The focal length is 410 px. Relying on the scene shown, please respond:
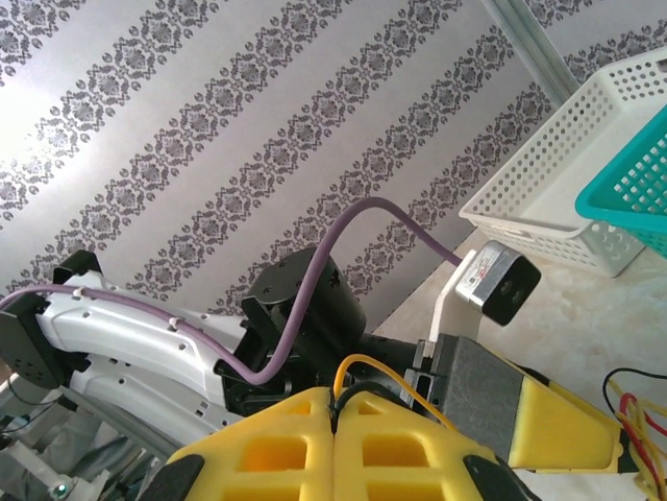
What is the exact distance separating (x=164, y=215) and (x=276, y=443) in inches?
27.72

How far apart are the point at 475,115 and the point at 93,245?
732 mm

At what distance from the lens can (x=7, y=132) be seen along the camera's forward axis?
0.64 m

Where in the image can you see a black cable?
(365,386)

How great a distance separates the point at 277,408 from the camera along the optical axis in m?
0.08

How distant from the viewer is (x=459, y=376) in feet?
0.60

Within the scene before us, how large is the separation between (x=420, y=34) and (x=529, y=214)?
1.224 feet

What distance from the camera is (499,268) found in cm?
24.3

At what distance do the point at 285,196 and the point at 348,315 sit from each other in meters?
0.51

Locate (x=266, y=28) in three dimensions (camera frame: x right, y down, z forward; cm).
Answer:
(-11.3, -37.7, 67.9)

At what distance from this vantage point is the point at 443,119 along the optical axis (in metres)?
0.77

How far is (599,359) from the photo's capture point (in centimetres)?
39.2

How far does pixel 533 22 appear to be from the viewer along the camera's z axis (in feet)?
2.40

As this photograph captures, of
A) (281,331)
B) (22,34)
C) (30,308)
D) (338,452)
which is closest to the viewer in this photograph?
(338,452)

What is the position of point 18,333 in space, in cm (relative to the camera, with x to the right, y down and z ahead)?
(-26.6, 6.6, 34.2)

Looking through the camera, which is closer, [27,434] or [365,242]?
[27,434]

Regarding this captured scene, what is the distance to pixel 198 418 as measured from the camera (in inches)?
16.74
